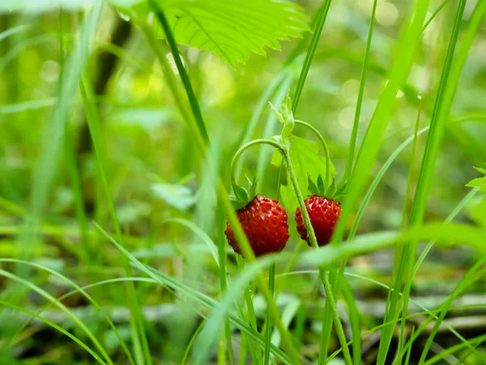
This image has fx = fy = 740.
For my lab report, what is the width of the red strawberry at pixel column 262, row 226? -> 1.4 cm
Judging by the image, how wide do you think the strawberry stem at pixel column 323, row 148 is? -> 0.1 cm
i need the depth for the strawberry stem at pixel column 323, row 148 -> 16.3 cm
